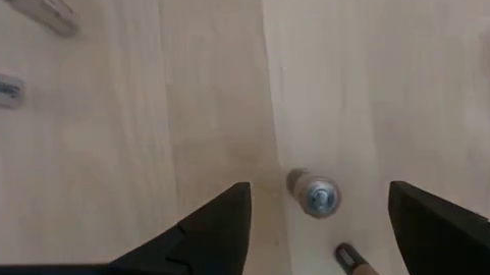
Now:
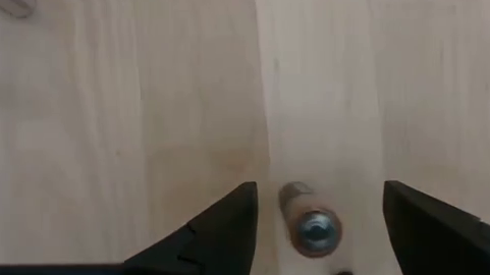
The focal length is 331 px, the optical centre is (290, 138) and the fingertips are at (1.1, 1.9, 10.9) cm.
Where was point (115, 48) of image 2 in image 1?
[146, 59]
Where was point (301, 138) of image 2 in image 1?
[304, 130]
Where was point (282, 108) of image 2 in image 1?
[287, 106]
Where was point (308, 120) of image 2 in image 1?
[309, 116]
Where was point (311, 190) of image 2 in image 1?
[314, 173]
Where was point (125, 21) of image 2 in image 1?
[154, 36]
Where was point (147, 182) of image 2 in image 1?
[174, 171]
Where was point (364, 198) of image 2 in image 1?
[359, 180]
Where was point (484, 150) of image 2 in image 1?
[458, 138]
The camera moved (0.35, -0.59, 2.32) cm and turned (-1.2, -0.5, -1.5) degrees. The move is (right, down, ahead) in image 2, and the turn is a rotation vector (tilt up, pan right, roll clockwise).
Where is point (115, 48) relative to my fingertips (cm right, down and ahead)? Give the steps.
Same point in image 1: (146, 59)
Lens distortion: small
Corrected for the turn = (146, 59) rotated by (1.2, 0.5, 1.5) degrees = (151, 48)
Parallax in x = 151 − 115 = 36 px
Pixels from centre = 151 − 290 = -139 px
Depth = (focal length × move right − pixels from centre × move ahead) ÷ parallax = (331 × 0.35 − (-139) × 2.32) ÷ 36 = (115.85 − (-322.48)) ÷ 36 = 438.33 ÷ 36 = 12.2 cm
Right of the camera = (x − centre x) × depth ÷ focal length = (115 − 290) × 12.2 ÷ 331 = -6.5 cm
Down from the camera = (y − centre y) × depth ÷ focal length = (48 − 138) × 12.2 ÷ 331 = -3.3 cm
From the fingertips = (right, down, depth) − fingertips = (-6.5, -3.3, 12.2) − (1.1, 1.9, 10.9) = (-7.6, -5.2, 1.3) cm
Between the fingers? no
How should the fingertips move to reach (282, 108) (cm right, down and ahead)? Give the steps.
Same point in image 1: (287, 106)
Lens distortion: small
Corrected for the turn = (287, 106) rotated by (1.2, 0.5, 1.5) degrees = (291, 99)
Parallax in x = 291 − 282 = 9 px, too small to triangulate
Estimated depth ≈ 12.4 cm
Right of the camera = (x − centre x) × depth ÷ focal length = (282 − 290) × 12.4 ÷ 331 = -0.3 cm
Down from the camera = (y − centre y) × depth ÷ focal length = (108 − 138) × 12.4 ÷ 331 = -1.1 cm
From the fingertips = (right, down, depth) − fingertips = (-0.3, -1.1, 12.4) − (1.1, 1.9, 10.9) = (-1.4, -3.0, 1.5) cm
Between the fingers? no
